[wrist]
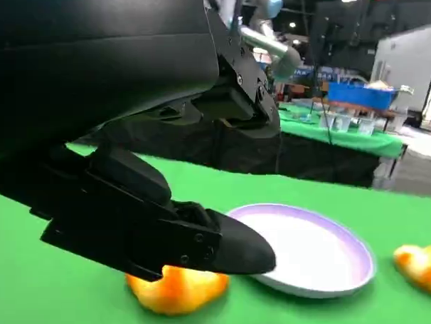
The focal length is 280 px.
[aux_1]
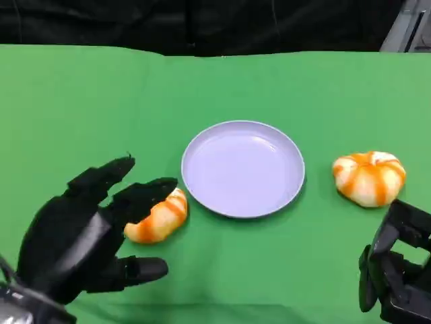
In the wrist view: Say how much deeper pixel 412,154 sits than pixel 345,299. Approx. 0.754m.
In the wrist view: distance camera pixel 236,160 Approx. 1.030m.
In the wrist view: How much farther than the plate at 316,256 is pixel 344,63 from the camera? Approx. 1.877m.
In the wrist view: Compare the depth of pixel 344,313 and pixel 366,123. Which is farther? Pixel 366,123.
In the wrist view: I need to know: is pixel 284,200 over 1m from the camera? No.
